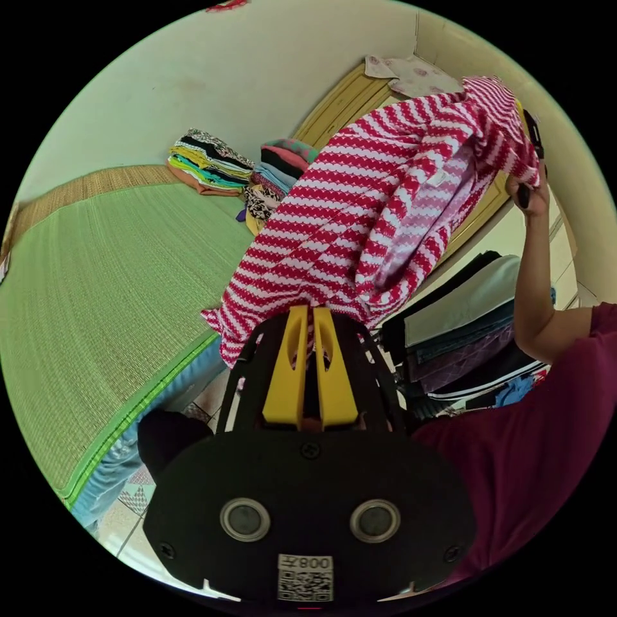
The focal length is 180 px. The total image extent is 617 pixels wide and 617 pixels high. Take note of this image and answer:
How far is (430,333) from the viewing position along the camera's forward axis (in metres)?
0.795

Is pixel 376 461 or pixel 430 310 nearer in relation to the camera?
pixel 376 461

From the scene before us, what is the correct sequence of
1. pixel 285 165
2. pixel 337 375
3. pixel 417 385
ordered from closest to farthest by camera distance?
pixel 337 375 → pixel 417 385 → pixel 285 165

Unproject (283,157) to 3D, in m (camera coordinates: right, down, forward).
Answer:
(-0.220, -1.199, 1.060)

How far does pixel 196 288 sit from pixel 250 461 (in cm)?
51.5

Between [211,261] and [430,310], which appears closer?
[211,261]

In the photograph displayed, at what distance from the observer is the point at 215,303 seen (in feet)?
1.502

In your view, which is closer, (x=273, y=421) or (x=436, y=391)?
(x=273, y=421)

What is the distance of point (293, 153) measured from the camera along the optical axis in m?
1.041

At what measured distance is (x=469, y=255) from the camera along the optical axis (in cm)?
129.3

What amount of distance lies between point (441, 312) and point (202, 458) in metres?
1.075

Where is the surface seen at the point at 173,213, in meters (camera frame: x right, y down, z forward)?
(-0.551, -0.399, 0.521)

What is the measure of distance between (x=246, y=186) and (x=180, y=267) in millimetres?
709

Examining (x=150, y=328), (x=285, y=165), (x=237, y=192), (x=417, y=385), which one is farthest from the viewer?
(x=285, y=165)

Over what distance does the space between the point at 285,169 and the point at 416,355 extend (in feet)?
5.047

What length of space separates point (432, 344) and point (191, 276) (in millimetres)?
1007

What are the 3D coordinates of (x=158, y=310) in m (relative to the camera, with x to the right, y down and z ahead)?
(-0.369, -0.010, 0.340)

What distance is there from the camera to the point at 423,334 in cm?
83.1

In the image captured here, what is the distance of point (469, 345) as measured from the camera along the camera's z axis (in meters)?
0.595

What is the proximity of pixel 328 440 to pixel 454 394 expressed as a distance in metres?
0.849

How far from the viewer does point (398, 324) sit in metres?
1.091

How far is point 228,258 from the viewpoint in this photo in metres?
0.579

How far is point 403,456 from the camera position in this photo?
4.3cm
